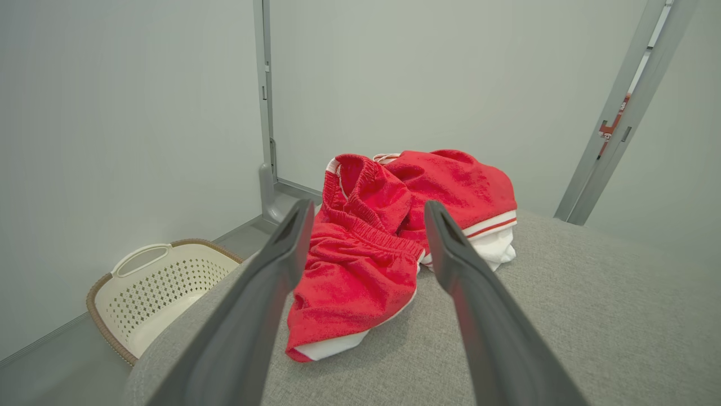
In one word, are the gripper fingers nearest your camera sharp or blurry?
Blurry
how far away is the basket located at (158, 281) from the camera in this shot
60.6 cm
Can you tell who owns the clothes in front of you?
No, the photo can't show that
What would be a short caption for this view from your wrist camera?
Gripper over crumpled red clothes
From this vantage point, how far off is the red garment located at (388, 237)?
24.5 cm
